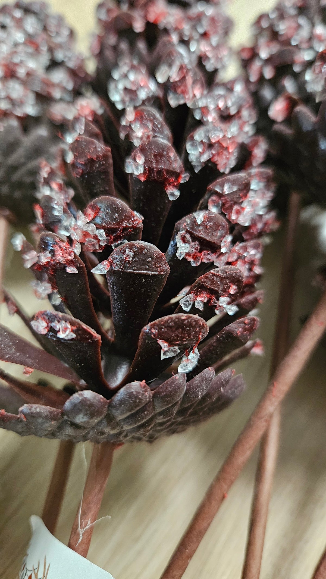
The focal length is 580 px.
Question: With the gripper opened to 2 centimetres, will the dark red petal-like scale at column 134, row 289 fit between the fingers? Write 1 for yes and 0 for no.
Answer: 1

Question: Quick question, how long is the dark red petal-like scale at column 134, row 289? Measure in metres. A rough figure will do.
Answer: 0.02 metres

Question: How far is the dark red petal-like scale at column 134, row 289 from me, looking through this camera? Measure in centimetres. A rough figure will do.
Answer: 11 centimetres

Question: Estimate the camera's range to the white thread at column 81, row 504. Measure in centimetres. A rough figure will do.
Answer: 12 centimetres

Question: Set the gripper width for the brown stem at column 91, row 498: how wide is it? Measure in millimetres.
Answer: 4 millimetres

